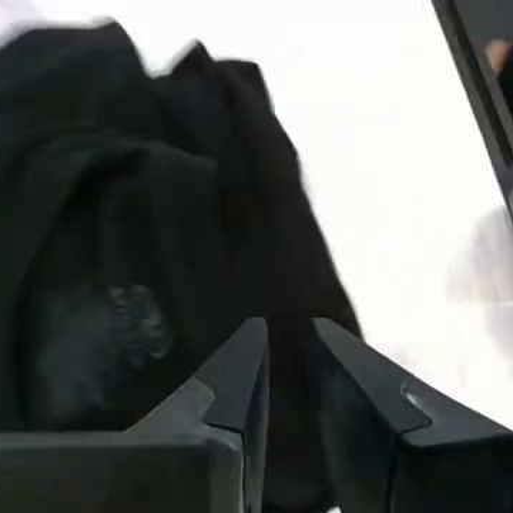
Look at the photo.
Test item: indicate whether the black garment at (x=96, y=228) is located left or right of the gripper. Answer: left
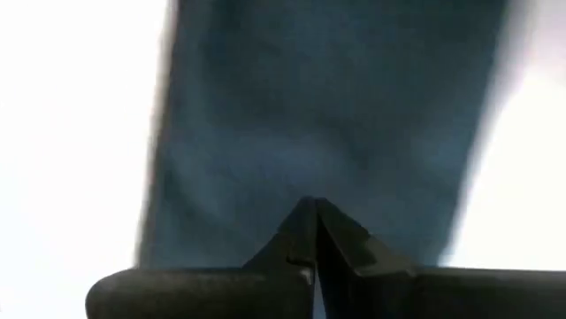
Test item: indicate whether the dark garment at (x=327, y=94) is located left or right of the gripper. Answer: right
